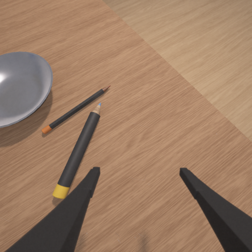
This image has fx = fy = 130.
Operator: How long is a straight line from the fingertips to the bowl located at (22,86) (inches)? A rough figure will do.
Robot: 11 inches.
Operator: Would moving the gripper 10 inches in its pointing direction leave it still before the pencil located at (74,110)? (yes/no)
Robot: No.
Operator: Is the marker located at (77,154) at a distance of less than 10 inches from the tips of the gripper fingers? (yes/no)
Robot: Yes.
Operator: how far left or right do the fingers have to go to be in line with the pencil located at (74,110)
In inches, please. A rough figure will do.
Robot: 4 inches left.
